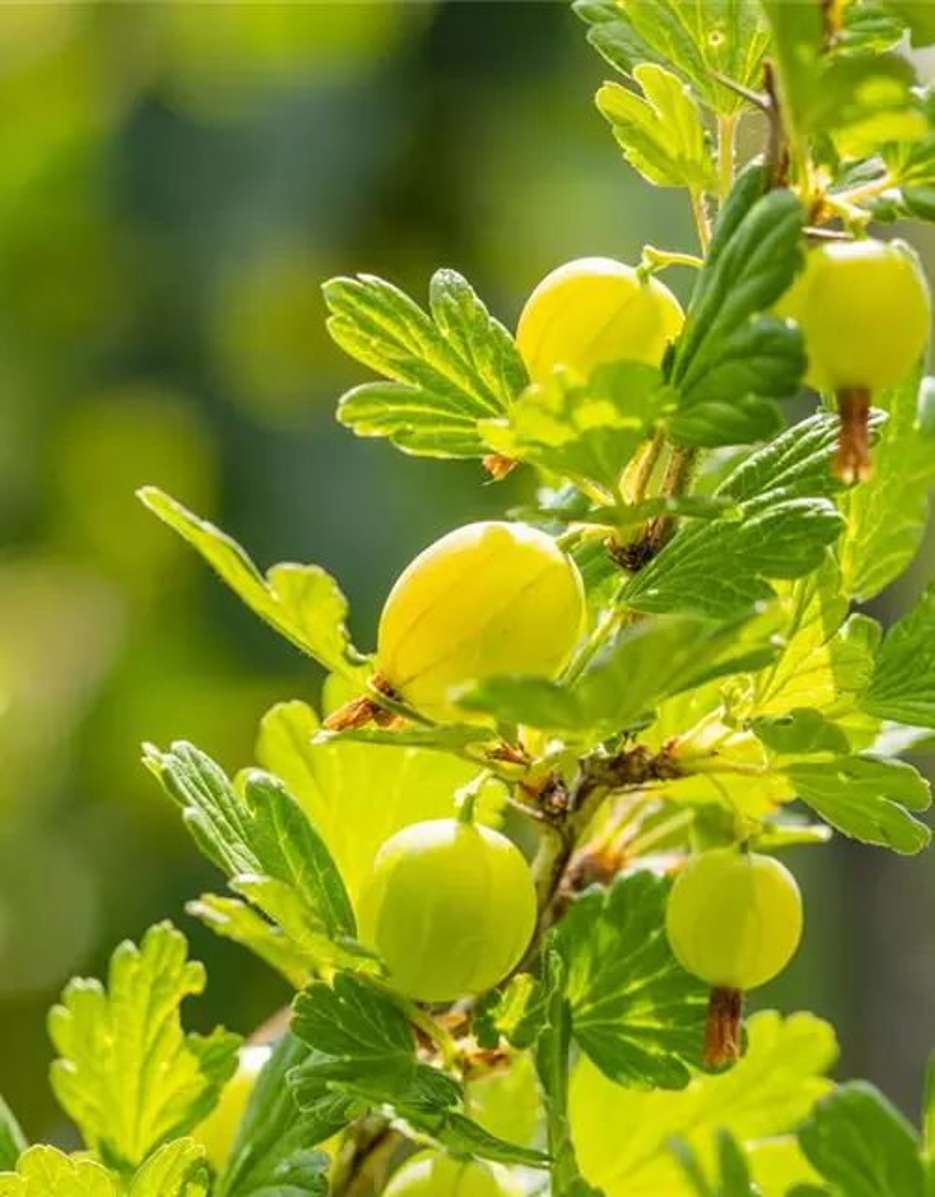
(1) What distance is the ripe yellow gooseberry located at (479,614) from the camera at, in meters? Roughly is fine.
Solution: 0.23 m.
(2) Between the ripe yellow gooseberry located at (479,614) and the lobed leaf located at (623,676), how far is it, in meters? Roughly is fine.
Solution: Just about 0.02 m.
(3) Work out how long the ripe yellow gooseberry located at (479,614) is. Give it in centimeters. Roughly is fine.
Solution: Estimated 2 cm.
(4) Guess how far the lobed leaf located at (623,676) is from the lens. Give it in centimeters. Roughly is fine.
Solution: Approximately 22 cm.
